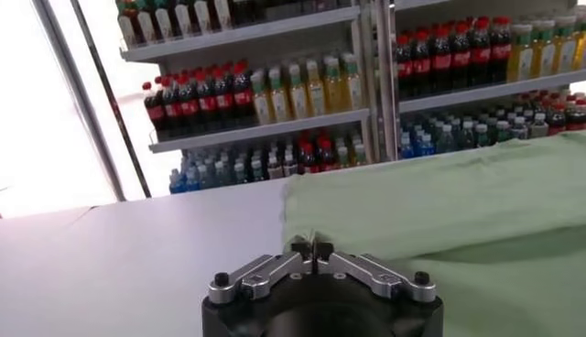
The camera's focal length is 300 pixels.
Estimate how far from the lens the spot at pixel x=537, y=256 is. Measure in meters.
0.25

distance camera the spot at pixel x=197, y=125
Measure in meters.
1.19

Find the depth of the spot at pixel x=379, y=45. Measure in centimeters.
96

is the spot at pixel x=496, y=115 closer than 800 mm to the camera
no

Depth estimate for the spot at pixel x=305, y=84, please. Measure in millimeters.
1137

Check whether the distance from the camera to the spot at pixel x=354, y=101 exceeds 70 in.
no

